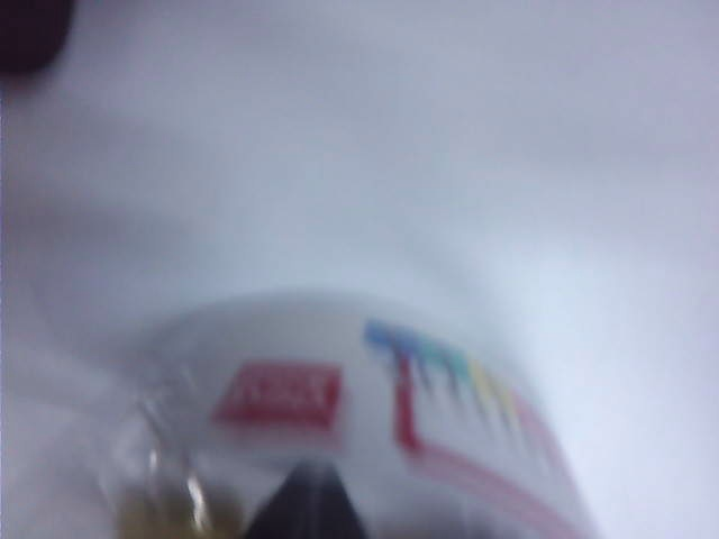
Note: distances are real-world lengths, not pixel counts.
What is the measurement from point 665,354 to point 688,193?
27 millimetres

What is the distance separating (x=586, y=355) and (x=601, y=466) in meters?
0.024

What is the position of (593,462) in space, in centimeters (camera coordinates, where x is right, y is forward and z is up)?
(4.2, 9.5, -3.6)

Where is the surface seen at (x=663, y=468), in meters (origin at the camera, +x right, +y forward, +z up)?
(0.055, 0.095, -0.037)

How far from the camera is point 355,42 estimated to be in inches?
2.93

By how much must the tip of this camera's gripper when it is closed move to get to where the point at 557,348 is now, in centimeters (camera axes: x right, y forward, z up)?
(4.2, -0.7, 2.4)

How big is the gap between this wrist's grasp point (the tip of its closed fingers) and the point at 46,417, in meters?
0.057

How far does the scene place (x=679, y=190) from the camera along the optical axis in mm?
79

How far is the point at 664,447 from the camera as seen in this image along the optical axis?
94mm

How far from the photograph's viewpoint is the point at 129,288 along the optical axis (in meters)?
0.091

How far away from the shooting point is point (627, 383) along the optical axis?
9.0cm

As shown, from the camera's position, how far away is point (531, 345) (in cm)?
8.8

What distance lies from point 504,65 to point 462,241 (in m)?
0.027

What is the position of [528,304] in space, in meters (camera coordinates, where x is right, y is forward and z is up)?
(0.027, 0.086, -0.006)

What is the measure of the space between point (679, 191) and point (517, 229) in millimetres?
25

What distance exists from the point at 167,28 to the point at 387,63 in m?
0.033

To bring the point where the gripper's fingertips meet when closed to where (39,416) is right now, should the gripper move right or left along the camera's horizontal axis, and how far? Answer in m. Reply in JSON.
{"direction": "left", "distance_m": 0.057}

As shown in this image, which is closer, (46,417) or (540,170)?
(540,170)

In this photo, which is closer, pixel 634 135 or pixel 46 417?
pixel 634 135

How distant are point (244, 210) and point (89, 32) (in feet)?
0.113

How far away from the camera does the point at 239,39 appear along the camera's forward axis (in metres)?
0.075

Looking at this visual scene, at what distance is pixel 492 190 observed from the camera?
80 mm

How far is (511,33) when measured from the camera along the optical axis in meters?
0.073
